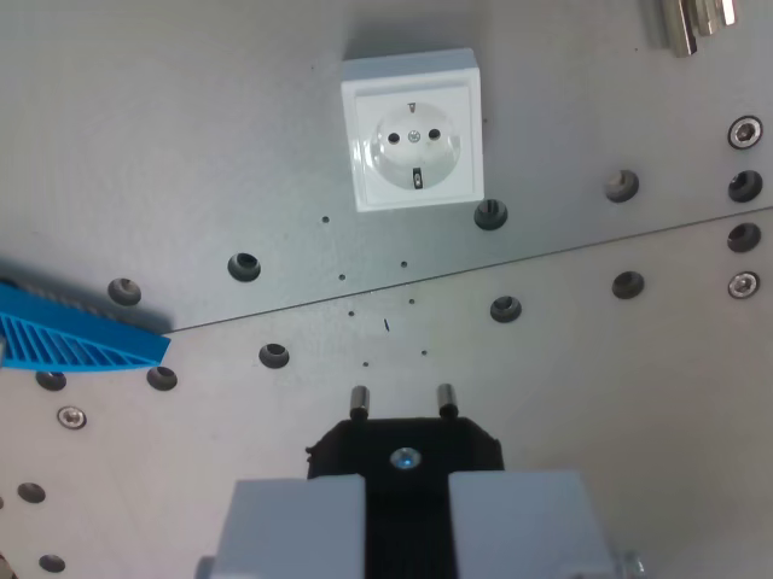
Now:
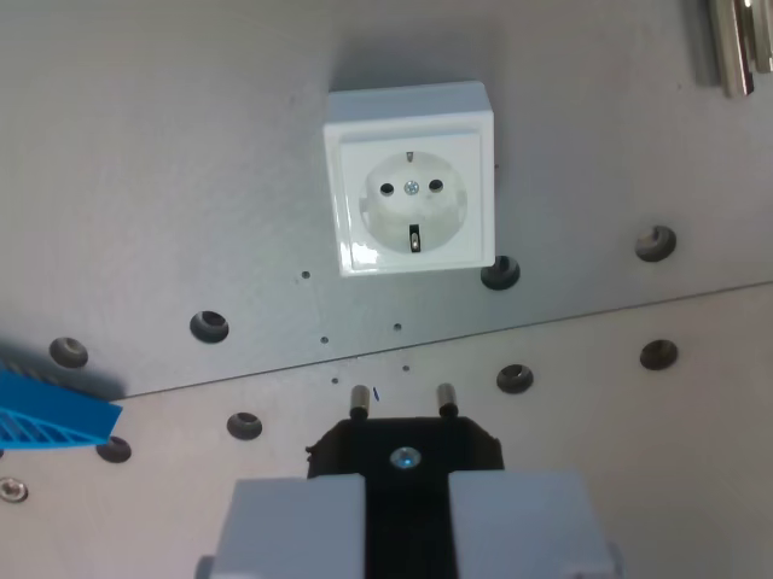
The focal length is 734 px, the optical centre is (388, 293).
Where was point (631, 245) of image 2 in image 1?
[600, 188]
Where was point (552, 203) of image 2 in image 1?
[533, 152]
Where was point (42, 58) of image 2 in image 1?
[106, 36]
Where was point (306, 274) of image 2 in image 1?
[325, 219]
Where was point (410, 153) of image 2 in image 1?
[412, 104]
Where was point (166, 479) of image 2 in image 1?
[206, 405]
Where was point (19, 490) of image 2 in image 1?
[79, 418]
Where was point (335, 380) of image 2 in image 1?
[351, 313]
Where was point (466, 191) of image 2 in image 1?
[459, 135]
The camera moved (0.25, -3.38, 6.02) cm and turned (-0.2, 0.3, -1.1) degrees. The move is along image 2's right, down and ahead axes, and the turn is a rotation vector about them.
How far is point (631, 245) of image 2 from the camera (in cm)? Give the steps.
Same point in image 1: (600, 188)
Lens distortion: small
With the camera's turn undone = (600, 188) rotated by (0.2, -0.3, 1.1) degrees = (598, 190)
Disparity in y = 190 − 245 = -55 px
Pixels from centre = 190 − 293 = -103 px
Depth = (focal length × move down − pixels from centre × move ahead) ÷ disparity = (734 × (-3.38) − (-103) × 6.02) ÷ (-55) = (-2480.92 − (-620.06)) ÷ (-55) = -1860.86 ÷ (-55) = 33.8 cm
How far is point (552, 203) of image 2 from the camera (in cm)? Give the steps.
Same point in image 1: (533, 152)
Lens distortion: small
With the camera's turn undone = (533, 152) rotated by (0.2, -0.3, 1.1) degrees = (532, 152)
Disparity in y = 152 − 203 = -51 px
Pixels from centre = 152 − 293 = -141 px
Depth = (focal length × move down − pixels from centre × move ahead) ÷ disparity = (734 × (-3.38) − (-141) × 6.02) ÷ (-51) = (-2480.92 − (-848.82)) ÷ (-51) = -1632.1 ÷ (-51) = 32.0 cm
